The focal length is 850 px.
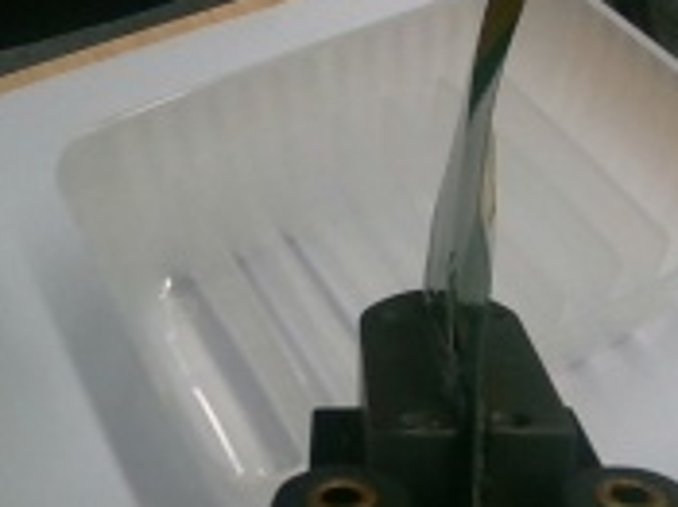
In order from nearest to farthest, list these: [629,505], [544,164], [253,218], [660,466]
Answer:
1. [629,505]
2. [660,466]
3. [544,164]
4. [253,218]

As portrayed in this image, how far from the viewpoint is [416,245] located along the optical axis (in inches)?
15.44

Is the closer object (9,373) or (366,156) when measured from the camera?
(9,373)

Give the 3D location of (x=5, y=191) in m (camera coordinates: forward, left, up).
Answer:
(0.426, 0.166, 0.030)

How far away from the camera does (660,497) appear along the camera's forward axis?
68 mm

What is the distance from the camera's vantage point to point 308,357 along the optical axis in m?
0.36

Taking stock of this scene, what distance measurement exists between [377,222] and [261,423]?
0.12 m

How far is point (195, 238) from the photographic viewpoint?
37.0 cm

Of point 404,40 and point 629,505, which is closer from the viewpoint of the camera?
point 629,505

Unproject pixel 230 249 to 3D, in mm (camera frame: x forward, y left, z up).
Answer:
(384, 49, 1)

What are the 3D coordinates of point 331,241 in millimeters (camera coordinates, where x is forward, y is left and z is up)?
(394, 3, 5)

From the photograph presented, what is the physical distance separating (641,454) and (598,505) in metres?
0.28

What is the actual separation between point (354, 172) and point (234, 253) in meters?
0.07

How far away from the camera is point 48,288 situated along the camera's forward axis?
38.5cm

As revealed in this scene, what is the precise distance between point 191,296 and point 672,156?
0.21 m

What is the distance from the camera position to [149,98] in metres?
0.47

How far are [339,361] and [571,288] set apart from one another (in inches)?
4.03

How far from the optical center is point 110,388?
35.1cm

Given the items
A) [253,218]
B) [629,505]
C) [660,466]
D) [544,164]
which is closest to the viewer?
[629,505]

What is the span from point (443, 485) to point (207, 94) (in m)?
0.27

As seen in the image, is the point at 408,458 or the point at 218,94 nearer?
the point at 408,458

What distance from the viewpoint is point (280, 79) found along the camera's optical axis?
0.34 metres

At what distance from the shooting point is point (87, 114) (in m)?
0.47
